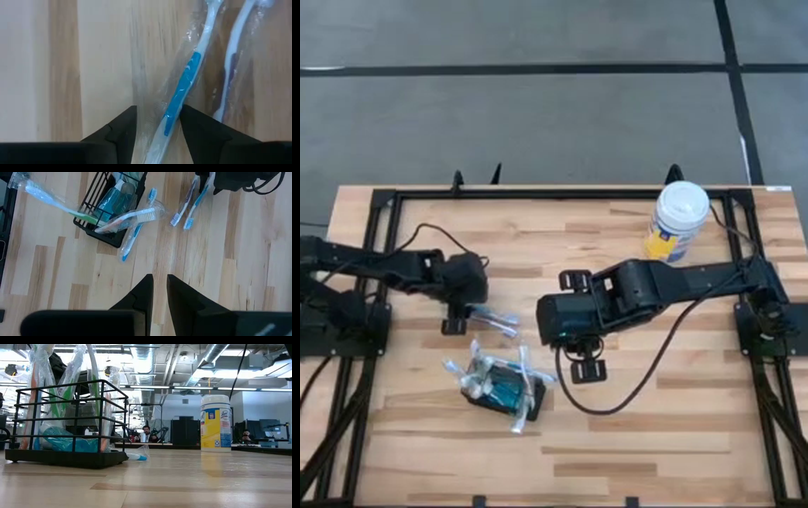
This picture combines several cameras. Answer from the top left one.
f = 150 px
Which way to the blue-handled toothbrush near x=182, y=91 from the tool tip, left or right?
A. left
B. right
B

